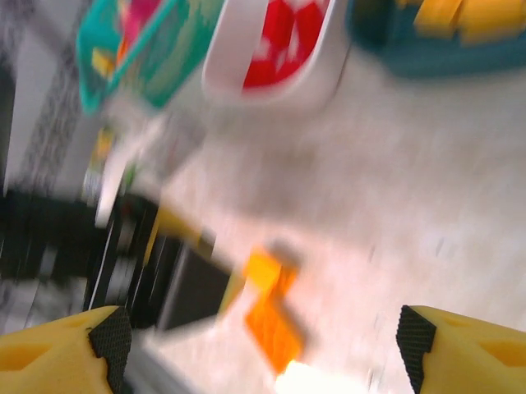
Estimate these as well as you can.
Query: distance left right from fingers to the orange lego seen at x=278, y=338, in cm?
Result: right 1.3
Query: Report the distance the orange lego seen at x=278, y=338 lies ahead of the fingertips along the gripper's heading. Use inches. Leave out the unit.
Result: 5.3
